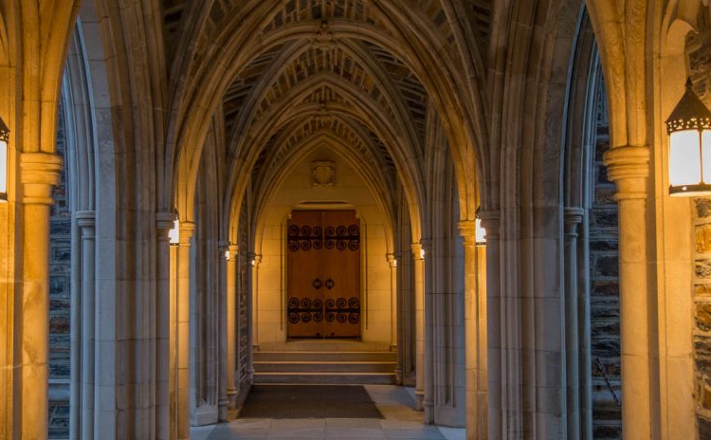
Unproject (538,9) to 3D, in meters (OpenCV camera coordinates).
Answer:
(1.52, -1.74, 7.38)

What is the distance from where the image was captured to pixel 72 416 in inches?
317

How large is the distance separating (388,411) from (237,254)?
3786 millimetres

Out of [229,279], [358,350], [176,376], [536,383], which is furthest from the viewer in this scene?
[358,350]

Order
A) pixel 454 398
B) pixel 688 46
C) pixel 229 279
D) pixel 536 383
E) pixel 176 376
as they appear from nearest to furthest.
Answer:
pixel 688 46, pixel 536 383, pixel 176 376, pixel 454 398, pixel 229 279

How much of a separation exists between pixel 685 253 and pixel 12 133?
11.4 feet

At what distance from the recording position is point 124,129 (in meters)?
7.69

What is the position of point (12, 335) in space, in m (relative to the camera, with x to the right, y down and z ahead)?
(-1.77, 0.59, 4.55)

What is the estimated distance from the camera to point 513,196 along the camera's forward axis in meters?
7.63

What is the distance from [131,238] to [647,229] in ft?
15.5

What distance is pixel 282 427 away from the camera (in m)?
12.7

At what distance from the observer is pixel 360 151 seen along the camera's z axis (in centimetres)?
1972

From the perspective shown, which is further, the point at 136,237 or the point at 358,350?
the point at 358,350

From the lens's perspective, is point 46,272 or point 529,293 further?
point 529,293

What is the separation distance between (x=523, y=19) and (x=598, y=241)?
2.41 meters

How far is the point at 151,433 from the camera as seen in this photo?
7.85 meters

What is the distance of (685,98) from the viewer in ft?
13.0

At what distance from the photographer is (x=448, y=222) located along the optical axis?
1291 cm

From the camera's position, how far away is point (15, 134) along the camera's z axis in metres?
4.66

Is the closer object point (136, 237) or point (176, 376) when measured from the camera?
point (136, 237)

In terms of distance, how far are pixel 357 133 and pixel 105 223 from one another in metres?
11.0

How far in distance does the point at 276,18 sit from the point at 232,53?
1728mm

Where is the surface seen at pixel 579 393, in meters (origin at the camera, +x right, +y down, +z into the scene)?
(1.97, 1.52, 7.84)
